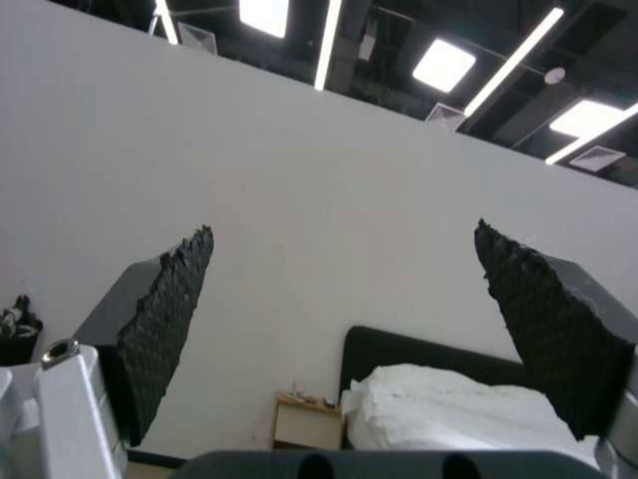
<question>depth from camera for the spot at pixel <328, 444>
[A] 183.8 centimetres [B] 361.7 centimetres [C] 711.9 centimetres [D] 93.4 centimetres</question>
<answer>A</answer>
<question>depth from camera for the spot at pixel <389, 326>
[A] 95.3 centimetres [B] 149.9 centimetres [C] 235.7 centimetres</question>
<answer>C</answer>
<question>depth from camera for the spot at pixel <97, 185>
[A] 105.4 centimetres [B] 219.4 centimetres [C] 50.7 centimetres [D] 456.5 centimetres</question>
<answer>B</answer>
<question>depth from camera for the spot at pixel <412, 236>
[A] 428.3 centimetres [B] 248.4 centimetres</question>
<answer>B</answer>
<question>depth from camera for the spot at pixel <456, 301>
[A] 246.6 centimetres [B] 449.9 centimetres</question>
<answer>A</answer>
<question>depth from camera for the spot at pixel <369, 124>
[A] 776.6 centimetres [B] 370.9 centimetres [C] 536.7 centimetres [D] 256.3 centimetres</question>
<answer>D</answer>
